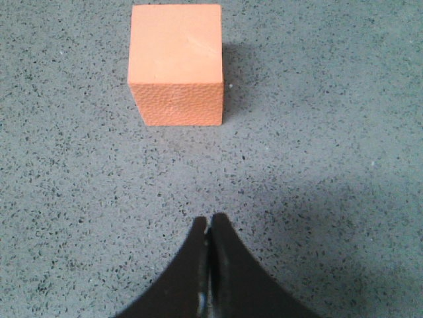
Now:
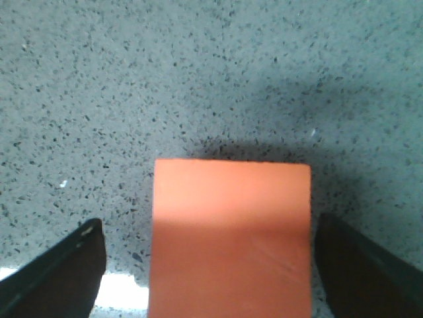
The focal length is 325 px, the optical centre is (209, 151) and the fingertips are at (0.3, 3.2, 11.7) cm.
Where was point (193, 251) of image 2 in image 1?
[154, 43]
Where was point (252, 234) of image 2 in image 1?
[188, 35]
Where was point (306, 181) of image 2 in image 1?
[218, 12]
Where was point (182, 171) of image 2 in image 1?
[148, 10]
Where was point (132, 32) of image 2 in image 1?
out of view
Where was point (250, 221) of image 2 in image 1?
[187, 30]
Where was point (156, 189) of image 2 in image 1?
[133, 18]
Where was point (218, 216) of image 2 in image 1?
[168, 28]
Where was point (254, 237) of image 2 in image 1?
[189, 36]
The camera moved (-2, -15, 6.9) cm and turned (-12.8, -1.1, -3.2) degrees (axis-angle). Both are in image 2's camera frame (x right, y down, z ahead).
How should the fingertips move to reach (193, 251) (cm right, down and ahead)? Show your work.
Same point in image 1: (154, 43)
Lens distortion: small
Corrected for the turn = (154, 43) rotated by (12.8, 1.1, 3.2) degrees = (164, -48)
Shift in y = -48 - 251 = -299 px
Pixels from centre = -48 - 151 = -199 px
Depth = (focal length · move down - pixels from centre · move ahead) / shift = (325 · (-15) - (-199) · 6.9) / (-299) = (-4875 - (-1373.1)) / (-299) = -3501.9 / (-299) = 11.7 cm
Right of the camera = (x - centre x) · depth / focal length = (193 - 209) · 11.7 / 325 = -0.6 cm
Down from the camera = (y - centre y) · depth / focal length = (251 - 151) · 11.7 / 325 = 3.6 cm
Offset = (right, down, depth) - fingertips = (-0.6, 3.6, 11.7) - (0.3, 3.2, 11.7) = (-0.9, 0.4, 0.0) cm
Would closing now pinch that exact spot? yes
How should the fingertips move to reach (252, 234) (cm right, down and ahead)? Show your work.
Same point in image 1: (188, 35)
Lens distortion: small
Corrected for the turn = (188, 35) rotated by (12.8, 1.1, 3.2) degrees = (202, -56)
Shift in y = -56 - 234 = -290 px
Pixels from centre = -56 - 151 = -207 px
Depth = (focal length · move down - pixels from centre · move ahead) / shift = (325 · (-15) - (-207) · 6.9) / (-290) = (-4875 - (-1428.3)) / (-290) = -3446.7 / (-290) = 11.9 cm
Right of the camera = (x - centre x) · depth / focal length = (252 - 209) · 11.9 / 325 = 1.6 cm
Down from the camera = (y - centre y) · depth / focal length = (234 - 151) · 11.9 / 325 = 3.0 cm
Offset = (right, down, depth) - fingertips = (1.6, 3.0, 11.9) - (0.3, 3.2, 11.7) = (1.3, -0.2, 0.2) cm
Would closing now pinch that exact spot? yes
